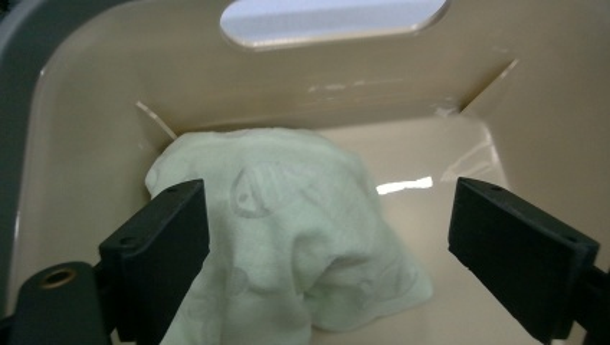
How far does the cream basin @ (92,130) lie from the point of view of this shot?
The depth is 12 cm.
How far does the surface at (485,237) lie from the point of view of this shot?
The depth is 9 cm.
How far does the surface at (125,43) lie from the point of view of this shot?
The depth is 11 cm.
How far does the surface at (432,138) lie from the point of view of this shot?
The depth is 19 cm.
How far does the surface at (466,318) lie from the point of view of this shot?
The depth is 16 cm.
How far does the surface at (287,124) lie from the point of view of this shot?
The depth is 19 cm.
